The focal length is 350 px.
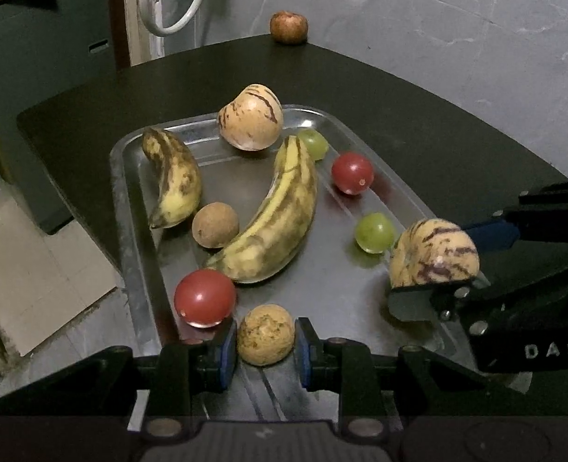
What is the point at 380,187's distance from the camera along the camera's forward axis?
0.266 m

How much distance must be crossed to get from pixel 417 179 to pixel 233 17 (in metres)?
0.576

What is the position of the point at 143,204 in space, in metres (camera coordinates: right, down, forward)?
(-0.100, -0.019, 0.231)

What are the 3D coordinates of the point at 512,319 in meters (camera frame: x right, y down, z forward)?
(0.081, 0.030, 0.099)

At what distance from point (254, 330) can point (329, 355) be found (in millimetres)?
47

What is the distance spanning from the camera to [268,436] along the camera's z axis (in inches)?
2.18

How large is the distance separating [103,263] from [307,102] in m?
0.980

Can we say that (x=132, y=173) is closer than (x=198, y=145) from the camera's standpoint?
Yes

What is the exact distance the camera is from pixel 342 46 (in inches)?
20.77

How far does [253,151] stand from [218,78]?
184mm

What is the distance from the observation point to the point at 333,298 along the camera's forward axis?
200 mm

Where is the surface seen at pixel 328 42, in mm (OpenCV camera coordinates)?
(82, -331, 539)

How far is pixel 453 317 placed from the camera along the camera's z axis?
5.35 inches

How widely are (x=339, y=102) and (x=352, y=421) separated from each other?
37.9 centimetres

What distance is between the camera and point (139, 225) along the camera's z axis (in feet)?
0.673

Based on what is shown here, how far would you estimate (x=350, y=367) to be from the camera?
0.294ft

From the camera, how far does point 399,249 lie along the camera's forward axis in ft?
0.616

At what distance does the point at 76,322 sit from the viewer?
91.3 centimetres

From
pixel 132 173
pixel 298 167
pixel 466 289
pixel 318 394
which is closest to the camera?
pixel 466 289

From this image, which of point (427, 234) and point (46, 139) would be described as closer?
point (427, 234)

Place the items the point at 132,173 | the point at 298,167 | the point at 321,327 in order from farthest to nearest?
the point at 132,173, the point at 298,167, the point at 321,327

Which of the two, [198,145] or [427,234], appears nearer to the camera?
[427,234]

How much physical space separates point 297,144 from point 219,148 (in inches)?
3.07
